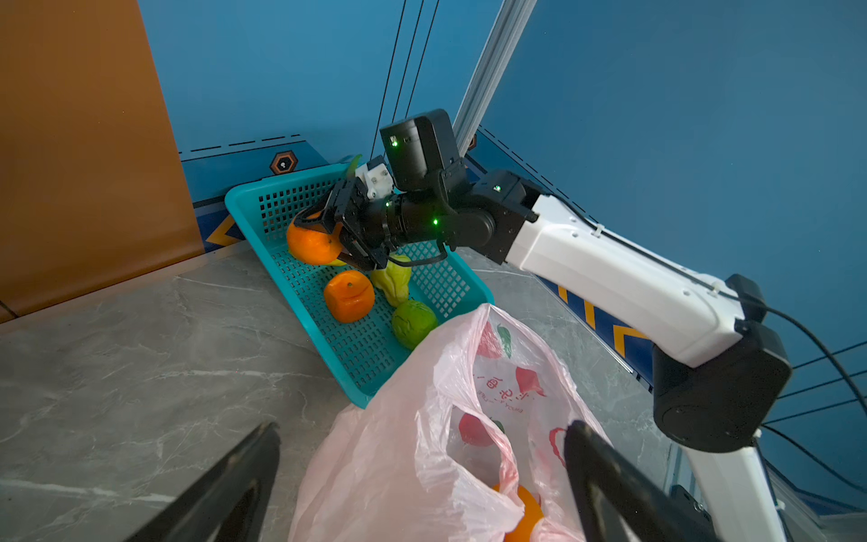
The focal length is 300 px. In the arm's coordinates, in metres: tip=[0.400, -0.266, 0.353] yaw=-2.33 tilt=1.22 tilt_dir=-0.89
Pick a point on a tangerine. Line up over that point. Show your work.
Tangerine: at (309, 246)
Spot straight below the gripper: (339, 511)
Gap right in the picture ≈ -0.079 m
Gap up in the picture ≈ 0.269 m
Picture right, in the arm's axes = (cos(yaw), sin(yaw)) = (cos(-2.33), sin(-2.33)) = (-0.688, -0.725)
Picture up, in the arm's axes = (-sin(yaw), cos(yaw)) = (0.725, -0.688)
Move = gap right × picture right + gap up × picture up = -0.079 × (-0.688, -0.725) + 0.269 × (0.725, -0.688) = (0.249, -0.128) m
Target = tip + move = (0.400, -0.266) + (0.249, -0.128) = (0.649, -0.394) m
Length of the move = √(0.249² + (-0.128)²) = 0.280 m
Lined up already (within 0.02 m)? 0.280 ≥ 0.02, so no
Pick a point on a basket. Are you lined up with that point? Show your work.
Basket: at (243, 207)
Spot straight below the gripper: (339, 511)
Gap right in the picture ≈ -0.184 m
Gap up in the picture ≈ 0.332 m
Picture right, in the arm's axes = (cos(yaw), sin(yaw)) = (cos(-2.33), sin(-2.33)) = (-0.688, -0.725)
Picture up, in the arm's axes = (-sin(yaw), cos(yaw)) = (0.725, -0.688)
Move = gap right × picture right + gap up × picture up = -0.184 × (-0.688, -0.725) + 0.332 × (0.725, -0.688) = (0.367, -0.095) m
Target = tip + move = (0.400, -0.266) + (0.367, -0.095) = (0.767, -0.361) m
Length of the move = √(0.367² + (-0.095)²) = 0.379 m
Lined up (within 0.02 m)? 0.379 ≥ 0.02, so no
